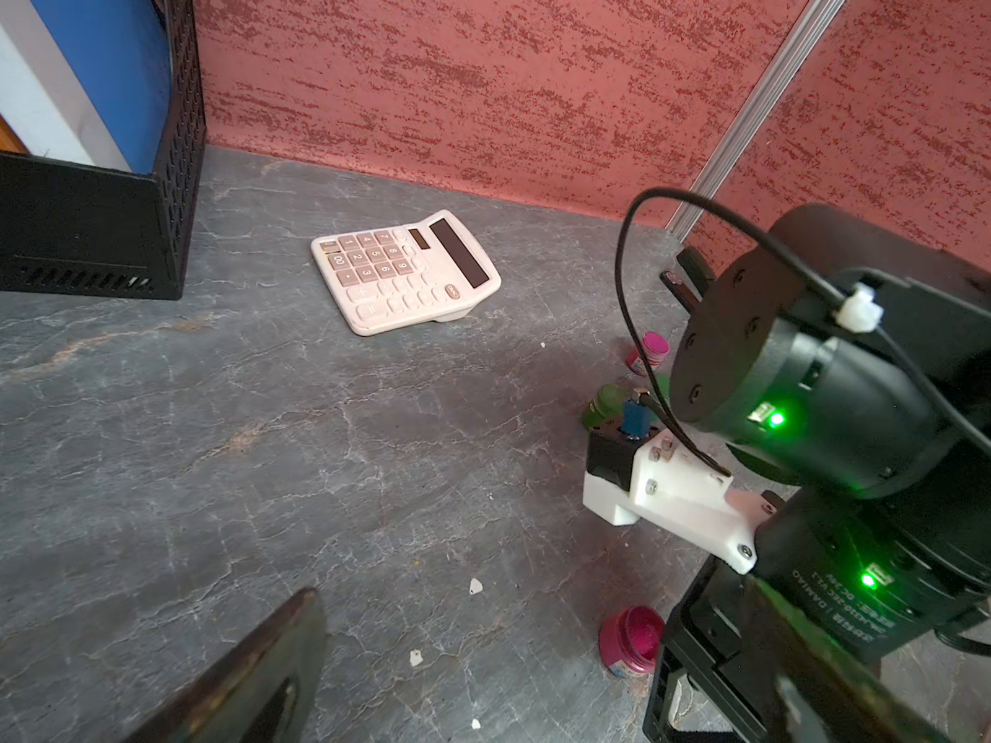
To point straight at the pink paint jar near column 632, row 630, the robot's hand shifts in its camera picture down.
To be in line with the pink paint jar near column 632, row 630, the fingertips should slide 6.1 centimetres to the right.
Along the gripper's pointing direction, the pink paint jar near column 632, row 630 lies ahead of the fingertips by 9.5 centimetres.
